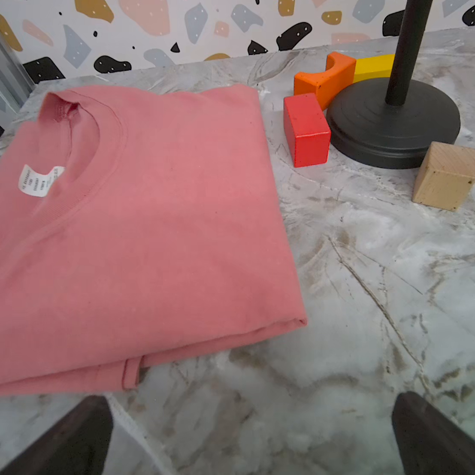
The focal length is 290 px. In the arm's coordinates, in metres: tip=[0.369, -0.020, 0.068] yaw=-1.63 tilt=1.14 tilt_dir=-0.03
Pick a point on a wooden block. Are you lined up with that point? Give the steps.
Wooden block: pixel (449, 169)
Spot straight below the gripper: (264, 431)
Gap right in the picture ≈ 0.126 m
Gap up in the picture ≈ 0.130 m
Picture right, in the arm's axes = (cos(yaw), sin(yaw)) = (cos(-1.63), sin(-1.63)) = (-0.059, -0.998)
Picture up, in the arm's axes = (-sin(yaw), cos(yaw)) = (0.998, -0.059)
Move = gap right · picture right + gap up · picture up = 0.126 · (-0.059, -0.998) + 0.130 · (0.998, -0.059) = (0.122, -0.133) m
Target = tip + move = (0.369, -0.020) + (0.122, -0.133) = (0.491, -0.153) m
Length of the move = √(0.122² + (-0.133)²) = 0.180 m
Lined up (within 0.02 m)? 0.180 ≥ 0.02, so no
